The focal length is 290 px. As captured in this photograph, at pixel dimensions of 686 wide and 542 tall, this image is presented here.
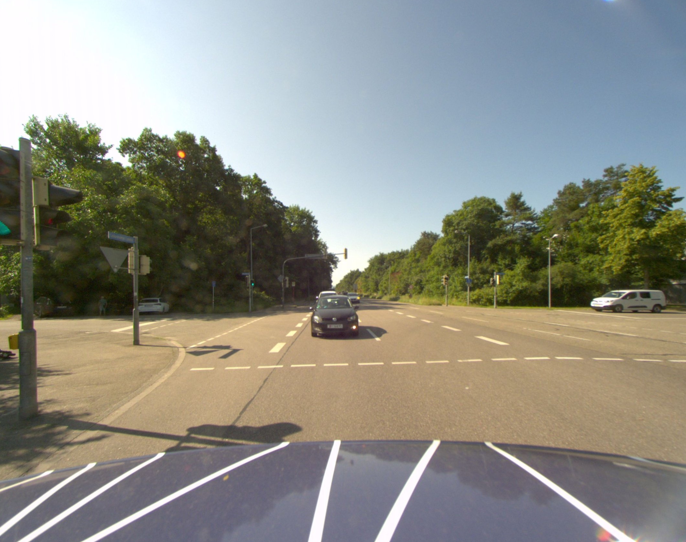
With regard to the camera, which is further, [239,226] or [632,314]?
[239,226]

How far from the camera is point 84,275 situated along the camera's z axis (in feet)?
75.5

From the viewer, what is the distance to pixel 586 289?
33.1 metres

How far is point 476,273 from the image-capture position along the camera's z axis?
1706 inches

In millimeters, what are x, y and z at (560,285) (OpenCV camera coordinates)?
(22953, 1654, 31520)

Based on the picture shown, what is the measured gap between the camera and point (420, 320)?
51.1 feet

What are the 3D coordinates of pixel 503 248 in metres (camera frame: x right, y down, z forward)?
(24.53, -3.27, 45.95)

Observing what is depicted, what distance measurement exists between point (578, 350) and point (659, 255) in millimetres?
35312

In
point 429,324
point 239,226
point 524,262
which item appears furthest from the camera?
point 239,226

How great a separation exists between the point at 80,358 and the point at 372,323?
36.4 ft

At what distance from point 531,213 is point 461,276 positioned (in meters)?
11.8

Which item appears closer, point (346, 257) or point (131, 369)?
point (131, 369)

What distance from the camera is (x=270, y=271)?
1853 inches

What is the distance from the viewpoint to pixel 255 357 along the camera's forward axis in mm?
7635

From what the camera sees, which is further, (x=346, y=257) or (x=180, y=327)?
(x=346, y=257)

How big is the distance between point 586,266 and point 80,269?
4878 centimetres

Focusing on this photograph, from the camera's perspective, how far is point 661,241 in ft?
84.3

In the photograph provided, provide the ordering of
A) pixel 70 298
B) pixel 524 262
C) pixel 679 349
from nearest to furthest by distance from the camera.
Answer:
pixel 679 349 → pixel 70 298 → pixel 524 262

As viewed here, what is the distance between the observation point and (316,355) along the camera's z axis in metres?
7.61

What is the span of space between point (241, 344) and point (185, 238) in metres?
29.4

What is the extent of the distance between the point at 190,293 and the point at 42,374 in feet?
81.0

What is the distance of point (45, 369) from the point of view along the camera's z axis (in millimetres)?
6746

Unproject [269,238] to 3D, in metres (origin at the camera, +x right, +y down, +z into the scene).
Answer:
(-11.62, -5.01, 46.60)
